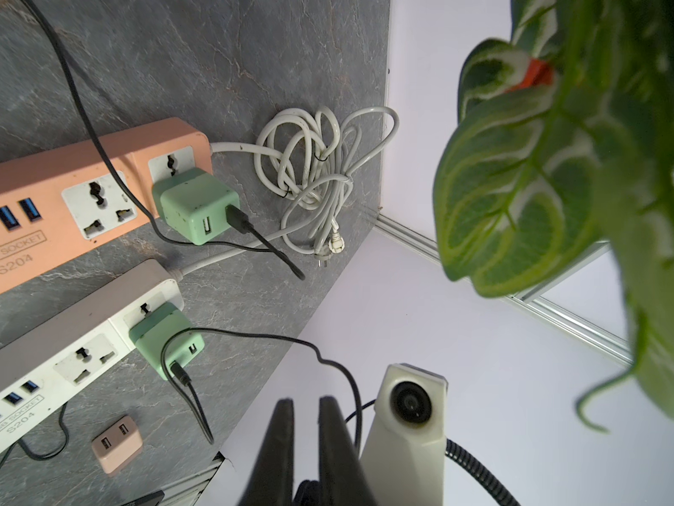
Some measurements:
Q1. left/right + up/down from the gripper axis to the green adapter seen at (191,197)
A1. 69 millimeters to the left / 33 millimeters up

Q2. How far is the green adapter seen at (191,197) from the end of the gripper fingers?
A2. 141 millimeters

